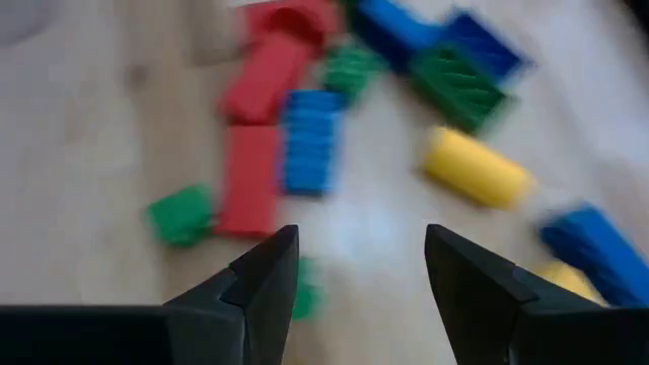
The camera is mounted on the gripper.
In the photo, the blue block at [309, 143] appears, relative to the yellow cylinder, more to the left.
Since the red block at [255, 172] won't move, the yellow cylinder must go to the left in the image to meet it.
